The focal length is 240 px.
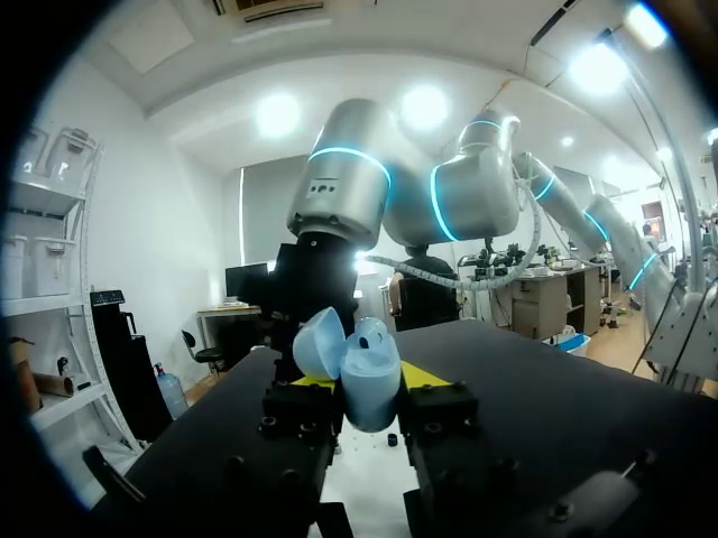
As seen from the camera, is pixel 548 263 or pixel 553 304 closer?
pixel 553 304

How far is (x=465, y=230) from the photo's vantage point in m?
0.225

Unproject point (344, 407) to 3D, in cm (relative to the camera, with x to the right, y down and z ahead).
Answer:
(-1.1, 6.0, 9.4)

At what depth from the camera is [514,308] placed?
1.720m

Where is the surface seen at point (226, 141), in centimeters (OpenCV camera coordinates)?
(-149.8, -138.3, 183.8)

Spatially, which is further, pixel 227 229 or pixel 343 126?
pixel 227 229

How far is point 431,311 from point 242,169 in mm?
2808

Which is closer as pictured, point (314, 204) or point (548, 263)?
point (314, 204)

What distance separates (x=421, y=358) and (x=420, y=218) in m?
0.319

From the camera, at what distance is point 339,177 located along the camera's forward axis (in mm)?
202

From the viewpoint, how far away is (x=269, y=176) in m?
2.574

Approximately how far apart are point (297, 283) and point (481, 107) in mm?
2619

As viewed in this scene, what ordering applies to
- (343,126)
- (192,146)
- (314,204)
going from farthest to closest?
(192,146), (343,126), (314,204)

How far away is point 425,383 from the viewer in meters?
0.090

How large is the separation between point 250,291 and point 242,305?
7.203 ft

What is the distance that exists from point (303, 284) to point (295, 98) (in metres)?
2.078

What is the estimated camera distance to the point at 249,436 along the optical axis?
8.61 inches

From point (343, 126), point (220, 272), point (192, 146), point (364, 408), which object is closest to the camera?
point (364, 408)

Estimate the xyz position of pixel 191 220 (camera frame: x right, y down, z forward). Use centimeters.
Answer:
(-184.8, -56.0, 188.7)

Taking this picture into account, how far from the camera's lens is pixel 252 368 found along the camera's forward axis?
0.468m

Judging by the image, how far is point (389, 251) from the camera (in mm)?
2693

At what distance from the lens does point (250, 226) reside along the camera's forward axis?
100.63 inches

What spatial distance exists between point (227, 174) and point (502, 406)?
3.435 meters
